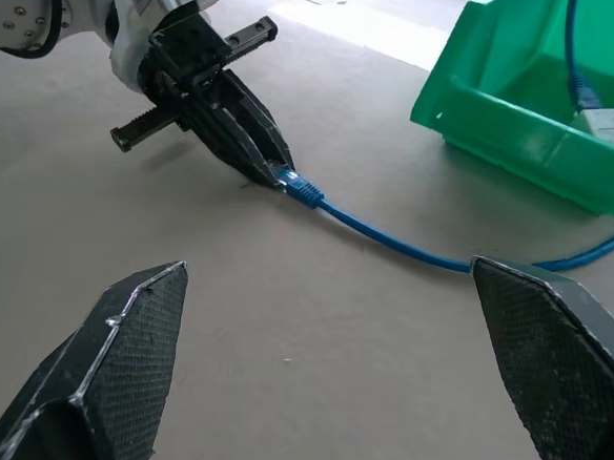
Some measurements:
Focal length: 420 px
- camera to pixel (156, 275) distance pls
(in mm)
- About 85 millimetres.
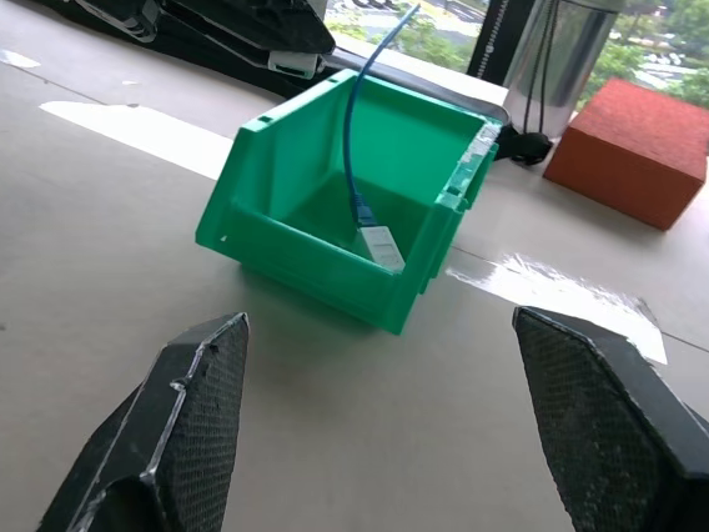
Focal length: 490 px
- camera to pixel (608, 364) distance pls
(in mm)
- About 72 millimetres.
